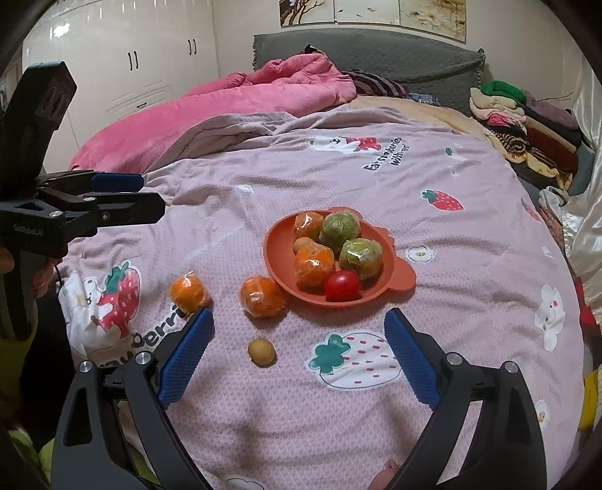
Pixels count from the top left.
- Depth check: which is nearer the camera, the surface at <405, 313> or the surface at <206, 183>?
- the surface at <405, 313>
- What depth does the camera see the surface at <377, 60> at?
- 1.341m
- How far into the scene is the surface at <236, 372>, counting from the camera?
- 0.169m
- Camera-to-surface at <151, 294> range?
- 0.222m
